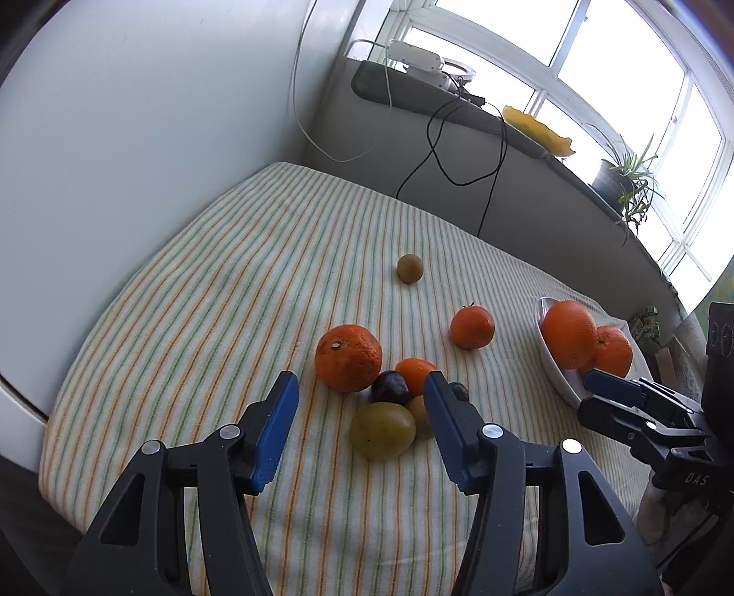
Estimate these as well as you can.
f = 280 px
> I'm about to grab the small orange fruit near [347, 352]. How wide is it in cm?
3.6
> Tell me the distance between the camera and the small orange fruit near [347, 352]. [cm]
14.3
